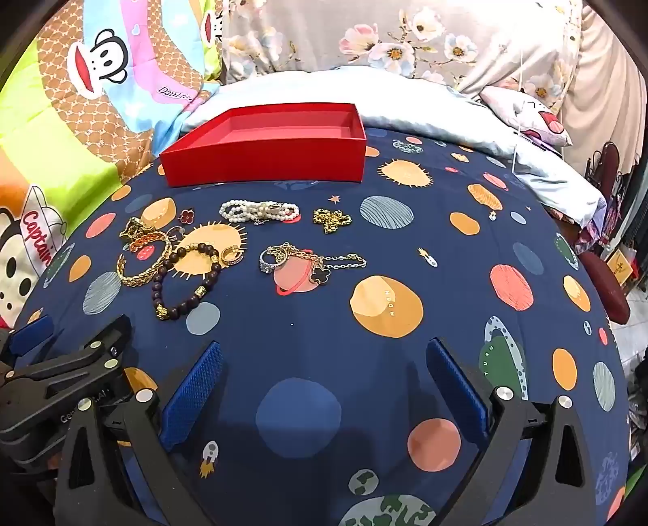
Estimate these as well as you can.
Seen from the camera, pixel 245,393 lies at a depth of 12 cm.
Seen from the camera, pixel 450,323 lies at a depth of 15 cm.
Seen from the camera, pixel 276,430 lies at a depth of 10 cm.
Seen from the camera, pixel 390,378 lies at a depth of 12 cm.
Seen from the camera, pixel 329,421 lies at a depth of 11 cm.
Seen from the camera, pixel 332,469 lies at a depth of 9 cm.
